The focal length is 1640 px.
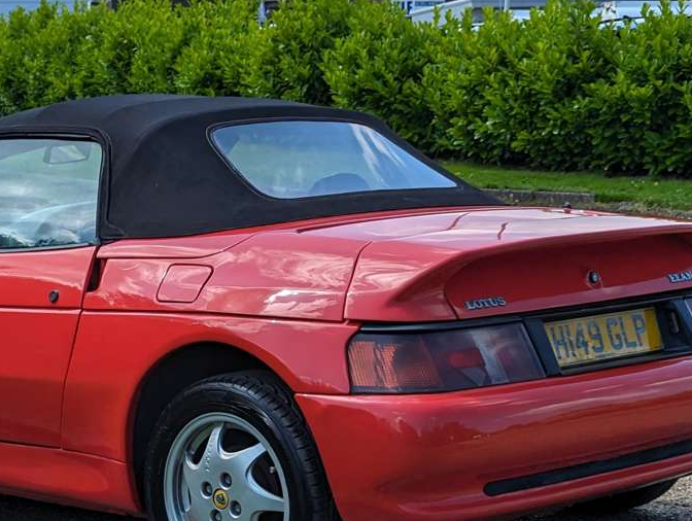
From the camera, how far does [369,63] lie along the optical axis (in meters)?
17.7

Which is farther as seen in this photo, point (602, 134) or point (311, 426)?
point (602, 134)

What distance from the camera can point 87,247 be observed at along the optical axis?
5114 millimetres

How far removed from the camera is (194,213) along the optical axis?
5.05 m

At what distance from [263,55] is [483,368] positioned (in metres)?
14.8

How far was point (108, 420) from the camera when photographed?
16.1 ft

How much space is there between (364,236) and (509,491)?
83cm

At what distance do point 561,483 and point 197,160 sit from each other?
1547 millimetres

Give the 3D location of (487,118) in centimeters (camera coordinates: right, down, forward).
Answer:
(141, -142, 1671)

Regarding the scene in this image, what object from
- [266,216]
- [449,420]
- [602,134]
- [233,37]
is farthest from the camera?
[233,37]

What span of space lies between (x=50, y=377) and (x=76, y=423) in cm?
17

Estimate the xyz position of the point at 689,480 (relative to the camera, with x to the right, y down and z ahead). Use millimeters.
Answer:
(1310, 843, 6378)

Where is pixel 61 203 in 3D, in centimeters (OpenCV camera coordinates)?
(-93, -19, 532)

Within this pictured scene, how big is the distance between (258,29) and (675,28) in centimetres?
558

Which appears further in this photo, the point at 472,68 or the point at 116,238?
the point at 472,68

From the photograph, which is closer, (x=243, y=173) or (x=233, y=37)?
(x=243, y=173)

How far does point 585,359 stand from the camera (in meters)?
4.66

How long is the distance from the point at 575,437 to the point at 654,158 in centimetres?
1160

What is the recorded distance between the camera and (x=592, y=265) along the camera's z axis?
477 cm

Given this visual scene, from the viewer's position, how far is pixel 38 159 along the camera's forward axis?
216 inches

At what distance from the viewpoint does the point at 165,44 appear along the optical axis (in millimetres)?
21003

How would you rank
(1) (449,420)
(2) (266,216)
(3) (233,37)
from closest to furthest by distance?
(1) (449,420) → (2) (266,216) → (3) (233,37)

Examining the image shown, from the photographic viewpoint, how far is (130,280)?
491 centimetres
